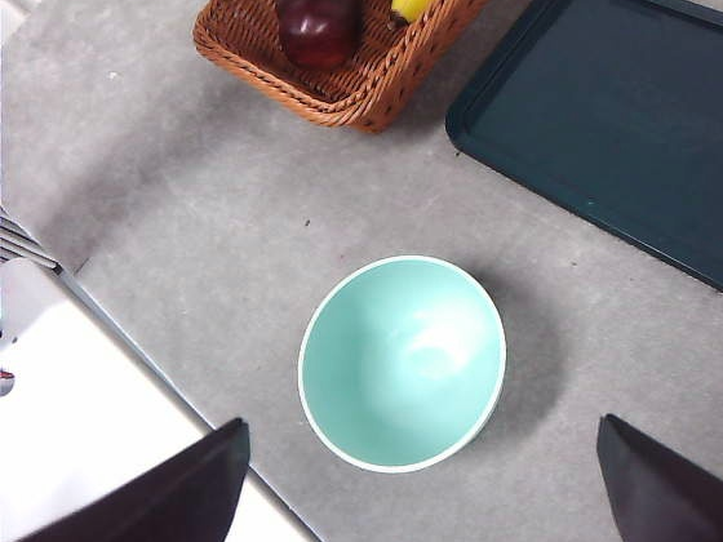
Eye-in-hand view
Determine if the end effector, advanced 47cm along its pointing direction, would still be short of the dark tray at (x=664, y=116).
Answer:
No
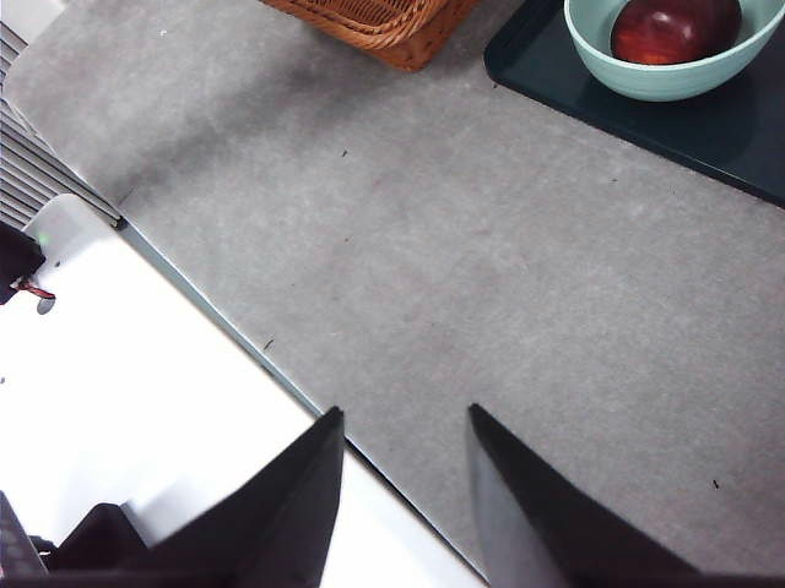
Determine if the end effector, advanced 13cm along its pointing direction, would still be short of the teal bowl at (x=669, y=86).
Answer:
Yes
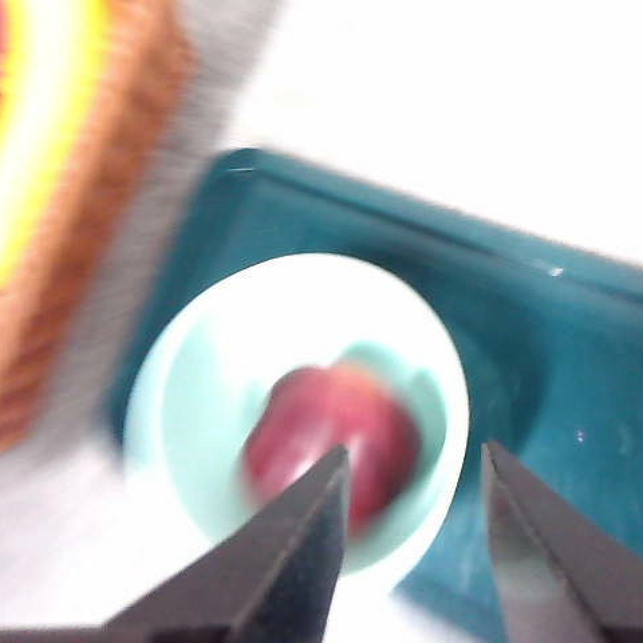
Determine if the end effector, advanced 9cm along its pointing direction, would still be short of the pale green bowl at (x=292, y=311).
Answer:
Yes
